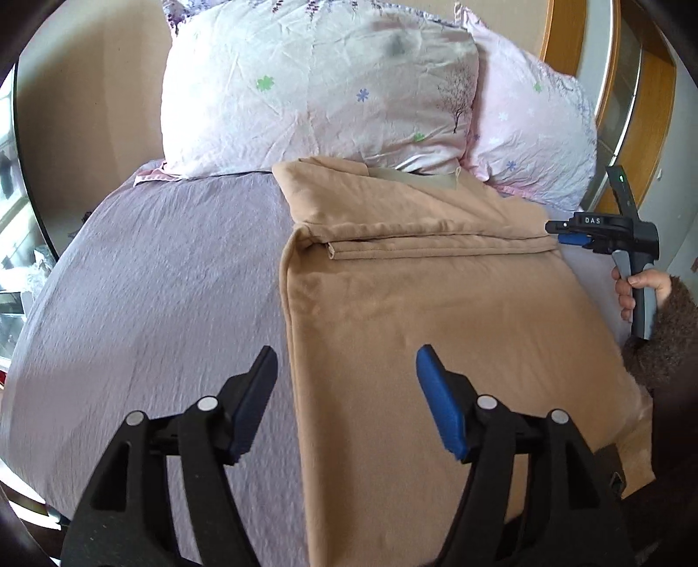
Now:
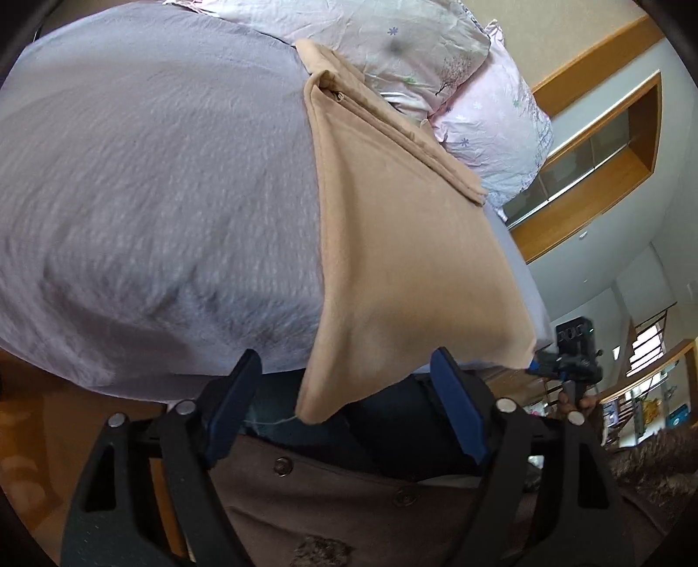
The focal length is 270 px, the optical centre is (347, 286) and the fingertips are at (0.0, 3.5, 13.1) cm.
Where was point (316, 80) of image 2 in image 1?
[290, 251]
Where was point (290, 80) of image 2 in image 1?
[268, 263]
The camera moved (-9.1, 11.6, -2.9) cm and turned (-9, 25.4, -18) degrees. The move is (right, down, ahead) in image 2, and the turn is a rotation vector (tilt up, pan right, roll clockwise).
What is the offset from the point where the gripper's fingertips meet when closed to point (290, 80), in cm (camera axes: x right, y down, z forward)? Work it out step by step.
In image 1: (268, 263)
Lens distortion: too large to triangulate
Depth by eye ≈ 20.7 cm
Right of the camera ≈ -5.7 cm
Down from the camera ≈ -20.5 cm
Offset = (right, down, depth) - fingertips = (-5.7, -20.5, 20.7) - (0.0, 3.5, 13.1) = (-5.7, -24.0, 7.6) cm
Between the fingers? no
